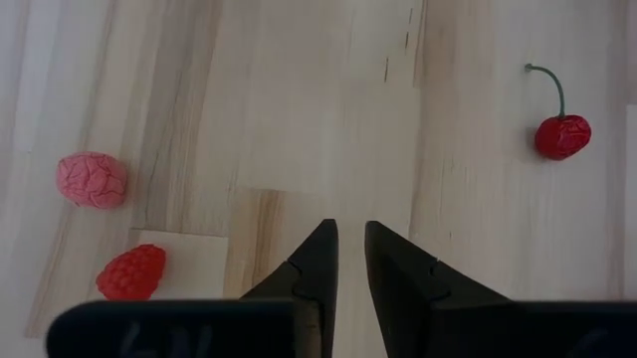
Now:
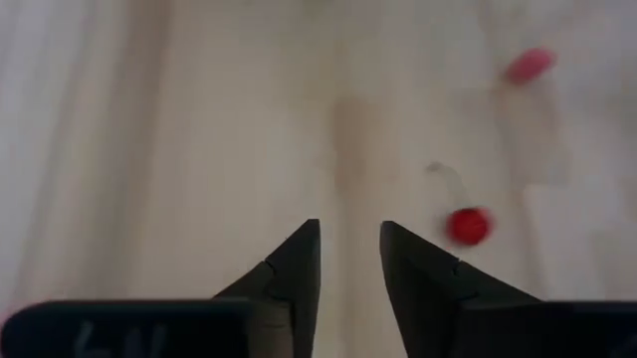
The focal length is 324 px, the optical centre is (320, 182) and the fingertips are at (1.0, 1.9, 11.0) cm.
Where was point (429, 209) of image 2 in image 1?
[518, 117]
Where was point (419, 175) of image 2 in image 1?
[511, 76]
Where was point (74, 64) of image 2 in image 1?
out of view
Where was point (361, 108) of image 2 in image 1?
out of view
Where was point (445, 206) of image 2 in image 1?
[537, 113]
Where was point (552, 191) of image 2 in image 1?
out of view
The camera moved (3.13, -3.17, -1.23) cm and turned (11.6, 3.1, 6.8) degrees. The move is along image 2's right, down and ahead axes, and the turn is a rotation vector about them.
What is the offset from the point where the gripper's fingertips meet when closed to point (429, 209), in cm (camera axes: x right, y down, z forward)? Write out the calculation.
Same point in image 1: (518, 117)
Lens distortion: small
Without the rotation = (518, 117) rotated by (-11.6, -3.1, -6.8) degrees = (485, 164)
Parallax in x = 485 − 429 = 56 px
Pixels from centre = 485 − 320 = 165 px
Depth = (focal length × move right − pixels from centre × move ahead) / parallax = (324 × 3.13 − 165 × (-1.23)) / 56 = (1014.12 − (-202.95)) / 56 = 1217.07 / 56 = 21.7 cm
Right of the camera = (x − centre x) × depth / focal length = (429 − 320) × 21.7 / 324 = 7.3 cm
Down from the camera = (y − centre y) × depth / focal length = (209 − 182) × 21.7 / 324 = 1.8 cm
Offset = (right, down, depth) − fingertips = (7.3, 1.8, 21.7) − (1.0, 1.9, 11.0) = (6.3, -0.1, 10.7) cm
Between the fingers? no
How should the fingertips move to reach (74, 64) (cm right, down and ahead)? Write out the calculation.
Same point in image 1: out of view, so can't triangulate
Depth by eye ≈ 19.7 cm
Right of the camera ≈ -15.2 cm
Down from the camera ≈ -7.3 cm
Offset = (right, down, depth) − fingertips = (-15.2, -7.3, 19.7) − (1.0, 1.9, 11.0) = (-16.2, -9.2, 8.7) cm
Between the fingers? no
